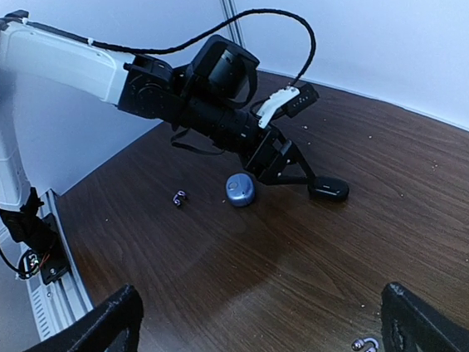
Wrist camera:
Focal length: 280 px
Operator: In the wrist-mounted camera's frame, is an up or a down shift needed to point at the earbud at 359,344?
(a) up (b) down
Robot: b
Operator: Relative to my gripper, is the earbud at 359,344 on the left or the right?
(a) right (b) left
Robot: a
Operator: please estimate depth for the earbud at 359,344
(a) 100.1 cm (b) 25.7 cm (c) 13.0 cm (d) 50.7 cm
Robot: b
